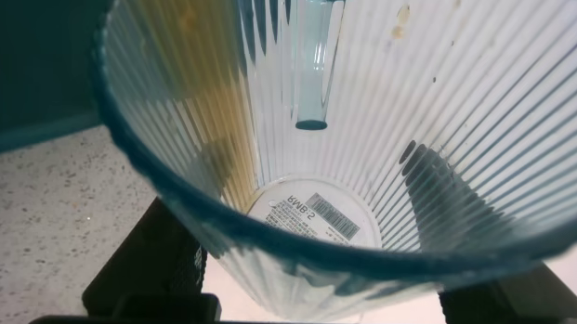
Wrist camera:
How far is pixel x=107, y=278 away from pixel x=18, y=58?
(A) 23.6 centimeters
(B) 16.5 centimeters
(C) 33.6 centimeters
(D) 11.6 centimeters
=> D
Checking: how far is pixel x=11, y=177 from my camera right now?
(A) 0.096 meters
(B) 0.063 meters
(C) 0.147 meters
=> C
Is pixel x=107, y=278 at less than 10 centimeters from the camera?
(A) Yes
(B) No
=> A
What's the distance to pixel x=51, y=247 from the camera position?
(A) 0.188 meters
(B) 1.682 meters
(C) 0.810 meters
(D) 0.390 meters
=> A
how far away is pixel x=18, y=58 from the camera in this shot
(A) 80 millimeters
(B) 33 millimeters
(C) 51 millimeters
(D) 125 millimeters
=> D
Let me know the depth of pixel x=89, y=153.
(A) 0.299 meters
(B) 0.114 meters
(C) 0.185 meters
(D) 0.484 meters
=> C
